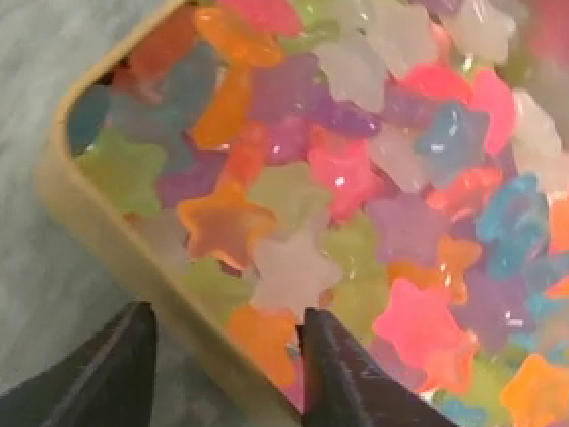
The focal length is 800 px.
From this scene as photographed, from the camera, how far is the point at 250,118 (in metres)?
0.185

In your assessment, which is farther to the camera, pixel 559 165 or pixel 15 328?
pixel 559 165

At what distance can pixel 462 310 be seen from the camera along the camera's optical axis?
0.659 ft

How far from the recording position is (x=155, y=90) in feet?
0.582

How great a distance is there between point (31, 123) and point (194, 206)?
42 mm

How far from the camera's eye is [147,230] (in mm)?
173

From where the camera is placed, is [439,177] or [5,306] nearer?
[5,306]

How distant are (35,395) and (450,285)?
12.6 centimetres

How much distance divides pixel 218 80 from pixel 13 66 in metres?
0.047

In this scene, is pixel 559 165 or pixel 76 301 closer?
pixel 76 301

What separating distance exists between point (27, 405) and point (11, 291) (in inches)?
3.42

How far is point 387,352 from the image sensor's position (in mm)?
192

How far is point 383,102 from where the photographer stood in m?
0.198

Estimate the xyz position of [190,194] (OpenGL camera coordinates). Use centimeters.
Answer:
(-2.1, 0.4, -17.8)

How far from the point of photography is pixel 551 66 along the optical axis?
210 mm

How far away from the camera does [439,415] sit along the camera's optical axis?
0.308ft

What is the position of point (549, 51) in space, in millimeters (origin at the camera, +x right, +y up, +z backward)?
(69, 42, -209)

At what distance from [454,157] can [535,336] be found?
51 mm

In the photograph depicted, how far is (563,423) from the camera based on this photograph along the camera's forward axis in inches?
8.16

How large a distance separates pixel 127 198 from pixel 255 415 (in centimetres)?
6.0

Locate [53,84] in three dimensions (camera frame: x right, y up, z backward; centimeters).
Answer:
(-5.3, 3.0, -18.2)

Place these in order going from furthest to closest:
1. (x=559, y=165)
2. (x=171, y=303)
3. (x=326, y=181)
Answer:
(x=559, y=165) → (x=326, y=181) → (x=171, y=303)

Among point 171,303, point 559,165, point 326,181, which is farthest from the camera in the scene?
point 559,165
